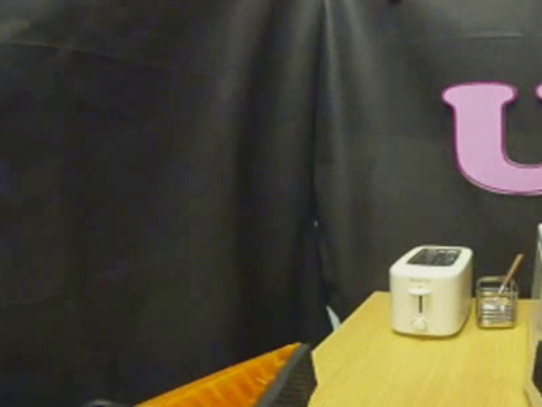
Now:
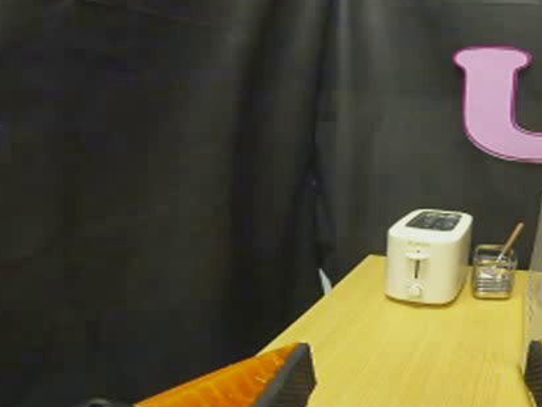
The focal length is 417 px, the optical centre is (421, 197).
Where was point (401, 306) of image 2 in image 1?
[407, 340]
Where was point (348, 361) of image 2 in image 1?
[359, 393]
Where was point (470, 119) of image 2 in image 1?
[463, 156]
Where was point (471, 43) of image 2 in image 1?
[458, 80]
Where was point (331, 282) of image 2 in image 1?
[339, 318]
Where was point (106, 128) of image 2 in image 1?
[112, 179]
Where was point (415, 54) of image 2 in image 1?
[405, 93]
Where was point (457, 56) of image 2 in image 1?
[445, 94]
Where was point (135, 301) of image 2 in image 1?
[149, 343]
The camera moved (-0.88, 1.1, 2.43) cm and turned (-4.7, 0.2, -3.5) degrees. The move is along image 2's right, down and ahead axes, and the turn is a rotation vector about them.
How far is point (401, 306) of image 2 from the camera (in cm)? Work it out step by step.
Match in image 1: (407, 340)
Lens distortion: too large to triangulate
Estimated depth ≈ 70.4 cm
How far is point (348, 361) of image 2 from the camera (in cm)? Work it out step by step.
Match in image 1: (359, 393)
Lens distortion: too large to triangulate
Estimated depth ≈ 52.6 cm
